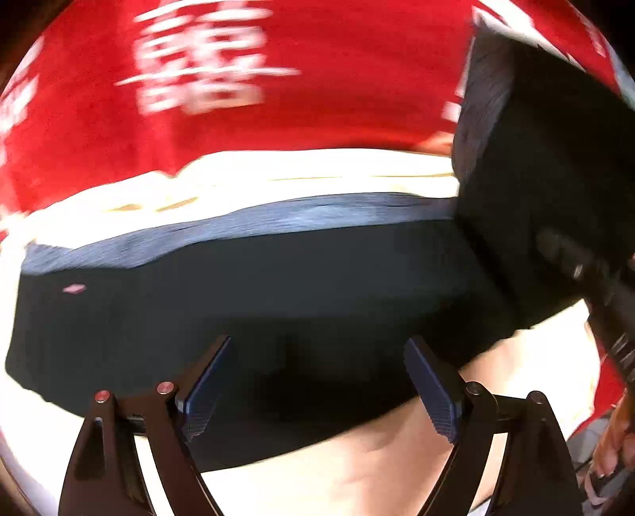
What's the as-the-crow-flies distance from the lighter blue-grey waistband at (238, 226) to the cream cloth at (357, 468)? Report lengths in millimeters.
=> 247
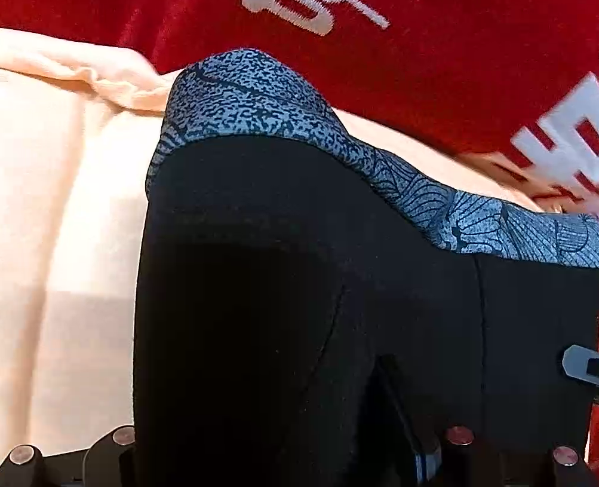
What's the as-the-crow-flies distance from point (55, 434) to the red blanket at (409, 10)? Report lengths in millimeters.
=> 379
